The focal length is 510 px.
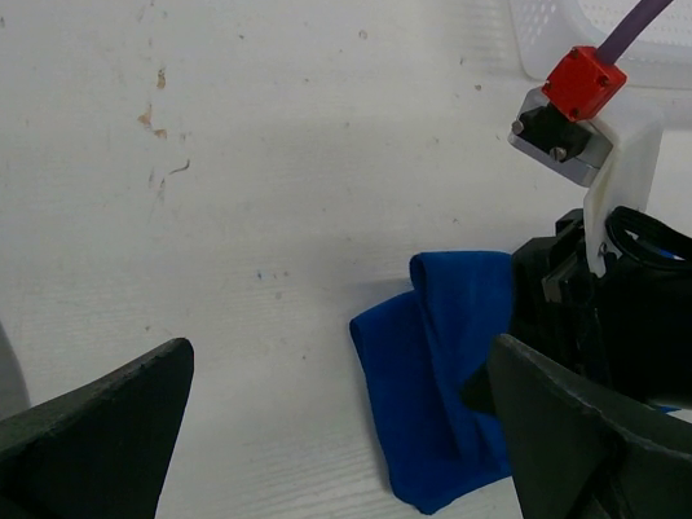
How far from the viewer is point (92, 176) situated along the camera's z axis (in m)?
0.331

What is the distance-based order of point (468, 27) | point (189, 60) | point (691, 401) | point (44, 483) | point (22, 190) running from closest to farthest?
point (44, 483)
point (691, 401)
point (22, 190)
point (189, 60)
point (468, 27)

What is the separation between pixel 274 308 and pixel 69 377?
0.421 feet

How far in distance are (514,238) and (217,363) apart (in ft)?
0.816

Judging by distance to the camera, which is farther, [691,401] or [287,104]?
[287,104]

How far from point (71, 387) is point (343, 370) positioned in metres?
0.167

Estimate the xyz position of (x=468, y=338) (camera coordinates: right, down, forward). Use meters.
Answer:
(0.090, 0.057, 0.363)

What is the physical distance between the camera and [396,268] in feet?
1.229

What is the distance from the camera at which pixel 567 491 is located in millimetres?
92

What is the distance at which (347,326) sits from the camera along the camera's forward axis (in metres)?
0.356

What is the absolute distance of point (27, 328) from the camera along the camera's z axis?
0.304 metres

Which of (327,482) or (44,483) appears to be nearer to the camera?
(44,483)

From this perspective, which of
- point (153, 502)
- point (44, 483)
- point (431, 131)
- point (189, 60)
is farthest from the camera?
point (431, 131)

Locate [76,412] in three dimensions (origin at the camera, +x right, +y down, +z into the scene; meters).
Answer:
(-0.048, 0.027, 0.091)

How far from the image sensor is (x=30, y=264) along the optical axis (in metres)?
0.312

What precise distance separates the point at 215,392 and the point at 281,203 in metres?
0.135

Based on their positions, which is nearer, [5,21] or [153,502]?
[153,502]

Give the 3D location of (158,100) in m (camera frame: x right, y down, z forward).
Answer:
(-0.129, -0.110, 0.353)

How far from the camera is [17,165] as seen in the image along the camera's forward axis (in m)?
0.321

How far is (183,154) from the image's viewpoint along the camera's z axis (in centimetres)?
35.0

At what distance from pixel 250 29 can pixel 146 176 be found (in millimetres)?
140

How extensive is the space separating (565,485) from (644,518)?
2.6 centimetres

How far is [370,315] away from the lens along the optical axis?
13.88 inches
